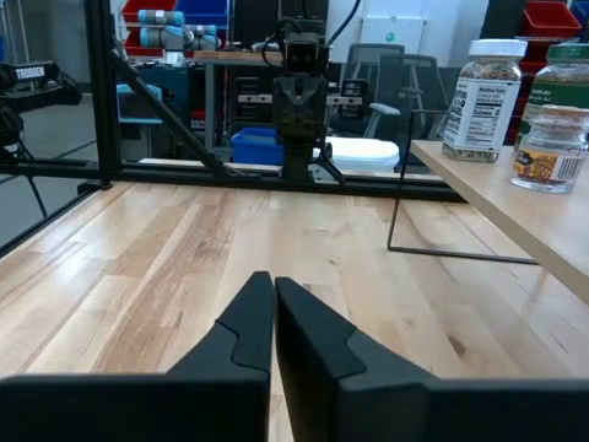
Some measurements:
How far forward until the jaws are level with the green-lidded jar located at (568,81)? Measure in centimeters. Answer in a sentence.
Along the tool axis, the green-lidded jar located at (568,81) sits beyond the tool tip by 30.5 cm.
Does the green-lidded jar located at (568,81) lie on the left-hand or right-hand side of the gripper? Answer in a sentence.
To grasp the green-lidded jar located at (568,81), the jaws have to slide right.
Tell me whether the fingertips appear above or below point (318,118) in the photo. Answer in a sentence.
In the photo, the fingertips are below point (318,118).
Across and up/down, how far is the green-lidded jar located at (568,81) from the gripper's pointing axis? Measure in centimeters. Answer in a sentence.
To center the green-lidded jar located at (568,81) on the tool axis, the gripper moves 30.6 cm right and 5.1 cm up.
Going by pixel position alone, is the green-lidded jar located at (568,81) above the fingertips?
Yes.
